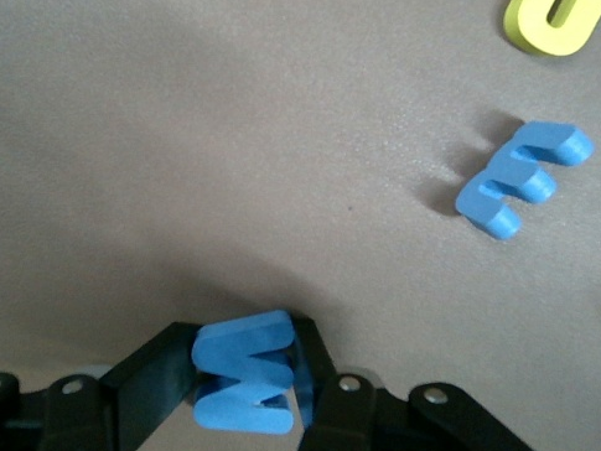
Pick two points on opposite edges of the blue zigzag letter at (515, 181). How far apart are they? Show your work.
True size: about 3.7 cm
Opposite edges: (475, 224), (570, 125)
Apparent size = sqrt((570 - 475)^2 + (224 - 125)^2) = 137 px
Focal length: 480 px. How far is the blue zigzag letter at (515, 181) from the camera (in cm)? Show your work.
Depth = focal length * true size / apparent size = 480 * 3.7 / 137 = 13.0 cm
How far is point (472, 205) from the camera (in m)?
0.14
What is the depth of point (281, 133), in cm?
14.3
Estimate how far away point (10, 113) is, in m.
0.14
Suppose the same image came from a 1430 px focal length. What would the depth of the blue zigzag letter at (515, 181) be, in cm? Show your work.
Depth = focal length * true size / apparent size = 1430 * 3.7 / 137 = 38.6 cm
